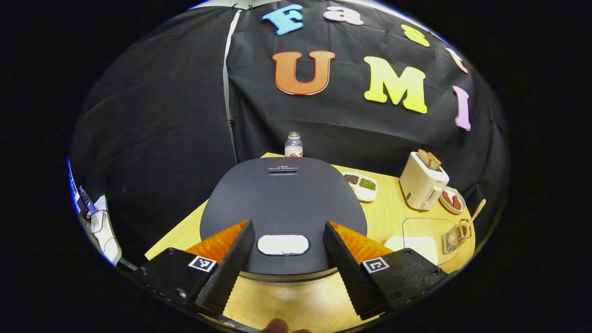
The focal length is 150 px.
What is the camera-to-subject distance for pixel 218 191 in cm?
19.6

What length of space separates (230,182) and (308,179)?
12.4 cm

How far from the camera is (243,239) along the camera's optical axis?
0.11 m

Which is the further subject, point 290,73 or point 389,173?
point 389,173

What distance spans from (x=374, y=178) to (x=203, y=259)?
60.9 centimetres

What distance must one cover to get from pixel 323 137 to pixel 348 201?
53.4 cm

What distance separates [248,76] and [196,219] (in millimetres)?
778

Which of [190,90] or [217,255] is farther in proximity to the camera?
[190,90]

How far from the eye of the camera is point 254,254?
11.6 cm

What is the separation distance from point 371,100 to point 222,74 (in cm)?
77.9

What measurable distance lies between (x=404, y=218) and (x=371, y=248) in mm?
382

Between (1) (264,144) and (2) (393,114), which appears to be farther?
(1) (264,144)

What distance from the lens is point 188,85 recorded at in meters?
0.45

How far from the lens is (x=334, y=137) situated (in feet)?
2.14

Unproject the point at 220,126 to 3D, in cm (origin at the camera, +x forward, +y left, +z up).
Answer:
(70.7, 41.2, 25.9)

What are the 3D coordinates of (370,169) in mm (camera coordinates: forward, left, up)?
(662, -373, -9)

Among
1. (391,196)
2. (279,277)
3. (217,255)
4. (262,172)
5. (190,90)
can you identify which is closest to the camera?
(217,255)

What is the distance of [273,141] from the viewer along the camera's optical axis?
75.6cm

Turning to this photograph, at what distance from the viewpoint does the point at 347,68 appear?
1.637 feet

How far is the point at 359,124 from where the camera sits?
23.39 inches

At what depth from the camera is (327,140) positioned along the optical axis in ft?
2.19

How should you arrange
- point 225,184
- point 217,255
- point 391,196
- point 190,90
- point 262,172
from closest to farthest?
point 217,255, point 225,184, point 262,172, point 391,196, point 190,90

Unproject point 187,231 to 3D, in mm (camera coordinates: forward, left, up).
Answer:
(276, 286, -188)
